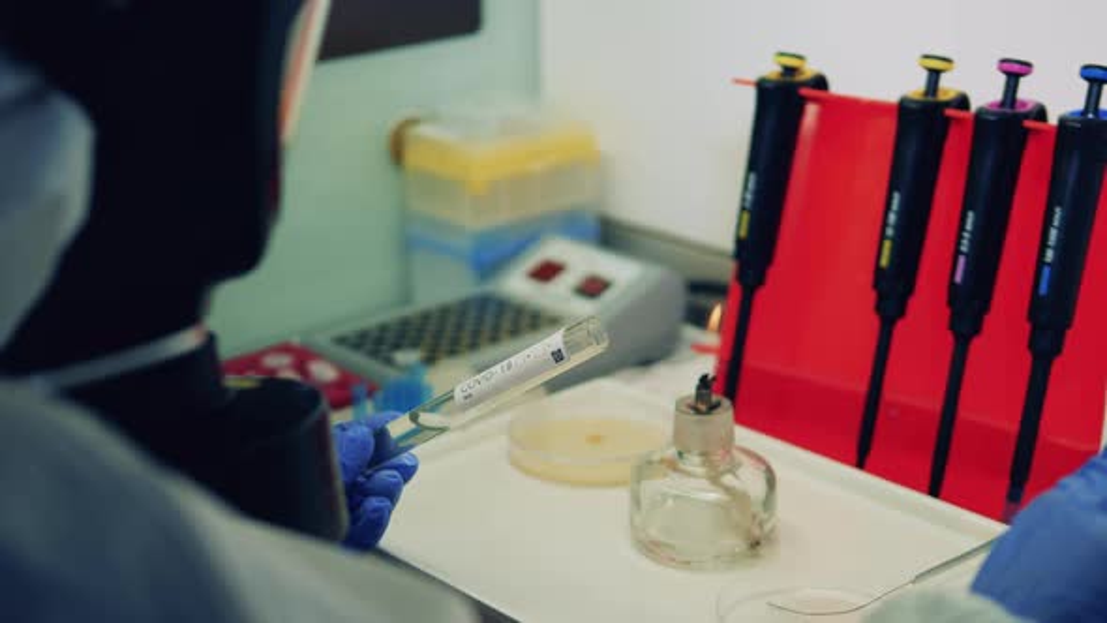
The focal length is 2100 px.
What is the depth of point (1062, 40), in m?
1.22
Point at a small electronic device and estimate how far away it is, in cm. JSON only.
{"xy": [524, 316], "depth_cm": 142.6}
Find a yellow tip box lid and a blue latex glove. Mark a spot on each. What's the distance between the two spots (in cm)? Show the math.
Yellow tip box lid: at (496, 147), depth ≈ 146.5 cm
Blue latex glove: at (364, 485), depth ≈ 104.0 cm
Offset in the image plane ≈ 20.7 cm
Depth offset = 146.5 - 104.0 = 42.5 cm
Total distance = sqrt(offset in the image plane^2 + depth offset^2) = sqrt(20.7^2 + 42.5^2) = 47.3 cm
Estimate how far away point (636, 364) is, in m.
1.40
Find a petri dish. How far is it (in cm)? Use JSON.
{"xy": [584, 440], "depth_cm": 120.7}
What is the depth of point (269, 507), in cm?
81.2
